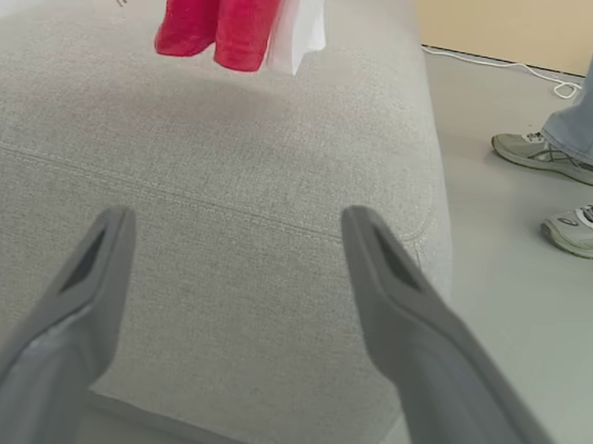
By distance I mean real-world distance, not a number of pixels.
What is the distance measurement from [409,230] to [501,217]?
0.761 metres

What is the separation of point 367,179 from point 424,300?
0.334 m

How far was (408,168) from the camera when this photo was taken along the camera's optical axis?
17.57 inches

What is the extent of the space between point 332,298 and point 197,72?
0.788ft

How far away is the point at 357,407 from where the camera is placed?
0.440 meters

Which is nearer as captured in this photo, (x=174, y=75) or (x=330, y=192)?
(x=330, y=192)

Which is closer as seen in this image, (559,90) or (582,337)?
(582,337)

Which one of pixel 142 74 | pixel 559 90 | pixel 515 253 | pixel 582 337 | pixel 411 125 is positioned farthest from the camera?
pixel 559 90

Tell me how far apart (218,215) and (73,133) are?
131 millimetres

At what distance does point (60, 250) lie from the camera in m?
0.389

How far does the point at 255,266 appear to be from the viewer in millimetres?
382

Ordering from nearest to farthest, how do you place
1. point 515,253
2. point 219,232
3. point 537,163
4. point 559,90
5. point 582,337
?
1. point 219,232
2. point 582,337
3. point 515,253
4. point 537,163
5. point 559,90

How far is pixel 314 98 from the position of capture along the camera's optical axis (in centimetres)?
47.7

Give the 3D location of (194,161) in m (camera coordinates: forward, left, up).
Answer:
(0.389, 0.076, 0.045)

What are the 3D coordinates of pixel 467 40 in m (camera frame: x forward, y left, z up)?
(1.864, -0.616, 0.655)

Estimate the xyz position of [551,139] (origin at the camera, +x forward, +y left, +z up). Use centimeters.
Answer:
(122.3, -58.0, 19.0)

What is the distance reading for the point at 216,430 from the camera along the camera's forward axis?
0.477 metres

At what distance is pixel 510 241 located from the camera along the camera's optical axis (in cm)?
103.2

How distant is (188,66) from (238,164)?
142 mm

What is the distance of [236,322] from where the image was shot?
39.8 centimetres

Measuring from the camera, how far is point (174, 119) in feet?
1.348

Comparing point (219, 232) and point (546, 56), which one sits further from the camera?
point (546, 56)
